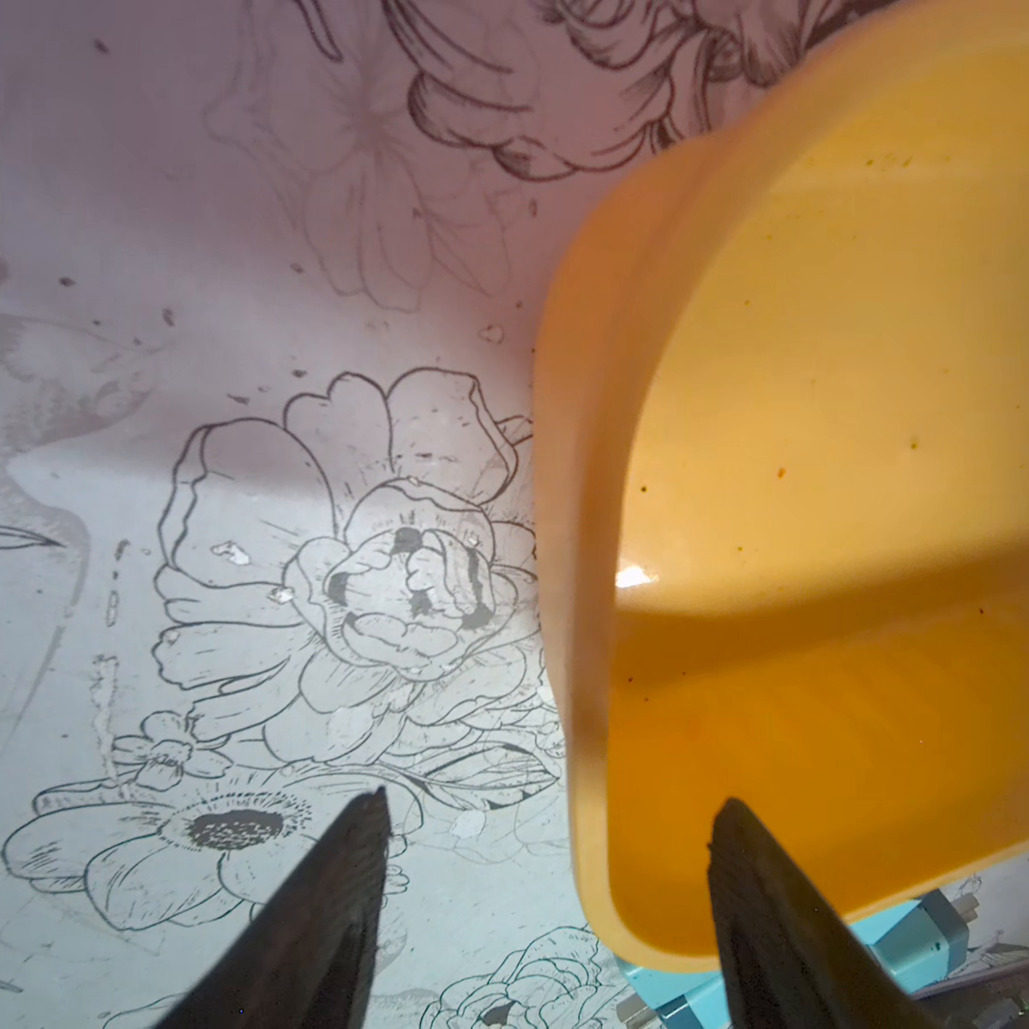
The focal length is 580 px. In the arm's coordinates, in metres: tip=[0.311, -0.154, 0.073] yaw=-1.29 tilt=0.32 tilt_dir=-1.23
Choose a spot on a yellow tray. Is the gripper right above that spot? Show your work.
Yellow tray: pixel (971, 352)
Where the gripper would land: (477, 607)
Error right in the image ≈ 0.140 m
Error up in the image ≈ 0.053 m
Image right, in the arm's axes = (cos(yaw), sin(yaw)) = (cos(-1.29), sin(-1.29)) = (0.277, -0.961)
Image up, in the arm's axes = (-sin(yaw), cos(yaw)) = (0.961, 0.277)
Move = error right × image right + error up × image up = 0.140 × (0.277, -0.961) + 0.053 × (0.961, 0.277) = (0.090, -0.120) m
Goal = tip + move = (0.311, -0.154) + (0.090, -0.120) = (0.401, -0.274) m
Length of the move = √(0.090² + (-0.120)²) = 0.150 m
Lined up (within 0.02 m)? 0.150 ≥ 0.02, so no
